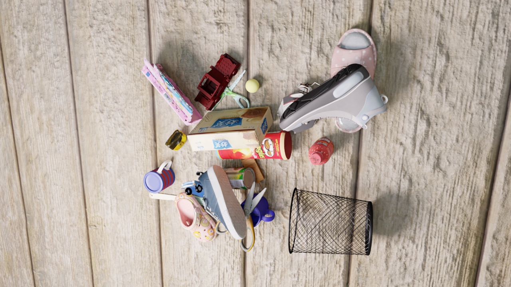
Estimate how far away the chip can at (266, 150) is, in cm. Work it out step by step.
Opposite edges: (216, 151), (291, 151)
True size parallel to the image plane: about 22.3 cm
Apparent size = 291 - 216 = 75 px
Focal length: about 370 px
Depth = focal length * true size / apparent size = 370 * 22.3 / 75 = 110.0 cm
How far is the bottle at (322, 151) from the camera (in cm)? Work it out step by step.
Opposite edges: (322, 137), (322, 164)
True size parallel to the image plane: about 7.4 cm
Apparent size = 164 - 137 = 27 px
Depth = focal length * true size / apparent size = 370 * 7.4 / 27 = 101.4 cm
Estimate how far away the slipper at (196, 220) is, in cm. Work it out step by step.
Opposite edges: (176, 195), (213, 239)
True size parallel to the image plane: about 19.0 cm
Apparent size = sqrt((213 - 176)^2 + (239 - 195)^2) = 57 px
Depth = focal length * true size / apparent size = 370 * 19.0 / 57 = 123.3 cm
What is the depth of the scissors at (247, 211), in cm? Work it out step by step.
Opposite edges: (254, 182), (219, 234)
True size parallel to the image plane: about 18.4 cm
Apparent size = sqrt((254 - 219)^2 + (234 - 182)^2) = 63 px
Depth = focal length * true size / apparent size = 370 * 18.4 / 63 = 108.1 cm
